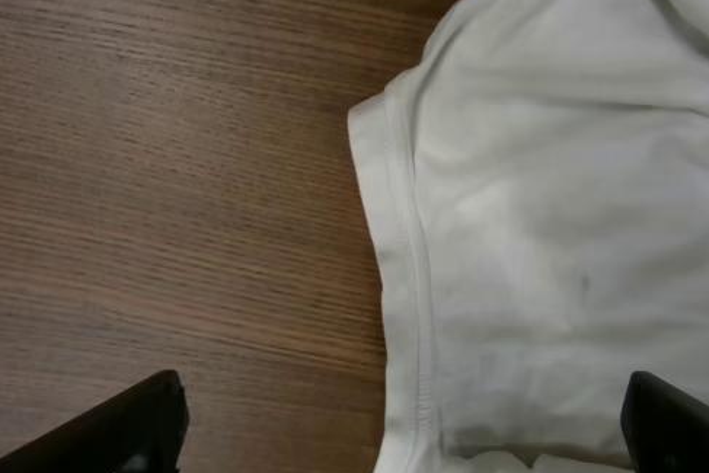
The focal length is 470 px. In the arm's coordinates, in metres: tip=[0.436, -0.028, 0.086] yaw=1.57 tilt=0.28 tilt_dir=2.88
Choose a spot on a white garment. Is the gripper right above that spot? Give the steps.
White garment: at (613, 153)
Going straight down, the gripper lands at: (387, 267)
Gap right in the image: about 0.090 m
Gap up in the image: about 0.047 m
Image right, in the arm's axes = (cos(yaw), sin(yaw)) = (cos(1.57), sin(1.57)) = (0.001, 1.000)
Image up, in the arm's axes = (-sin(yaw), cos(yaw)) = (-1.000, 0.001)
Move = gap right * image right + gap up * image up = 0.090 * (0.001, 1.000) + 0.047 * (-1.000, 0.001) = (-0.047, 0.090) m
Target = tip + move = (0.436, -0.028) + (-0.047, 0.090) = (0.389, 0.062) m
Distance to move = sqrt((-0.047)^2 + 0.090^2) = 0.102 m
Lined up (within 0.02 m)? 0.102 >= 0.02, so no
